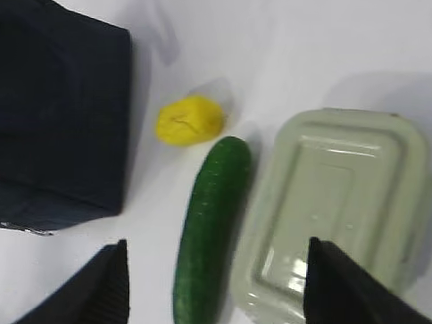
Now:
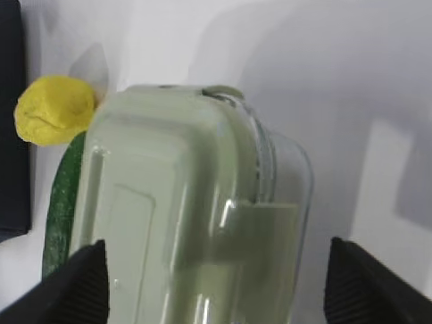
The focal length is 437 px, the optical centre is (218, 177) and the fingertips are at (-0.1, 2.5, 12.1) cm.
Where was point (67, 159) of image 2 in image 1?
[218, 153]
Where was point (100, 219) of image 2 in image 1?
[297, 182]
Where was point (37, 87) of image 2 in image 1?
[188, 102]
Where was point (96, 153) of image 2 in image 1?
[299, 143]
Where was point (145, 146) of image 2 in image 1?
[354, 140]
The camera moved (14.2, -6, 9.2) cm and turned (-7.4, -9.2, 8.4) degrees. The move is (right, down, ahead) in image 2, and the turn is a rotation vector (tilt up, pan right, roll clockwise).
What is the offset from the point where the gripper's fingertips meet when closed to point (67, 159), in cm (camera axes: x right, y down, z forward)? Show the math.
Same point in image 1: (218, 153)
Lens distortion: small
Without the rotation = (218, 153) rotated by (7.4, 9.2, -8.4) degrees = (281, 90)
Parallax in x = 281 - 67 = 214 px
Pixels from centre = 281 - 218 = 63 px
Depth = (focal length * move right - pixels from centre * move ahead) / parallax = (437 * 14.2 - 63 * 9.2) / 214 = (6205.4 - 579.6) / 214 = 5625.8 / 214 = 26.3 cm
Right of the camera = (x - centre x) * depth / focal length = (67 - 218) * 26.3 / 437 = -9.1 cm
Down from the camera = (y - centre y) * depth / focal length = (159 - 177) * 26.3 / 437 = -1.1 cm
Offset = (right, down, depth) - fingertips = (-9.1, -1.1, 26.3) - (-0.1, 2.5, 12.1) = (-9.0, -3.6, 14.2) cm
Is that point where the fingertips would close? no
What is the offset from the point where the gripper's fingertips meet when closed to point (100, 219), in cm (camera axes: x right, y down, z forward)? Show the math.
Same point in image 1: (297, 182)
Lens distortion: small
Without the rotation = (297, 182) rotated by (7.4, 9.2, -8.4) degrees = (369, 107)
Parallax in x = 369 - 100 = 269 px
Pixels from centre = 369 - 218 = 151 px
Depth = (focal length * move right - pixels from centre * move ahead) / parallax = (437 * 14.2 - 151 * 9.2) / 269 = (6205.4 - 1389.2) / 269 = 4816.2 / 269 = 17.9 cm
Right of the camera = (x - centre x) * depth / focal length = (100 - 218) * 17.9 / 437 = -4.8 cm
Down from the camera = (y - centre y) * depth / focal length = (219 - 177) * 17.9 / 437 = 1.7 cm
Offset = (right, down, depth) - fingertips = (-4.8, 1.7, 17.9) - (-0.1, 2.5, 12.1) = (-4.7, -0.8, 5.8) cm
Is that point where the fingertips would close? no
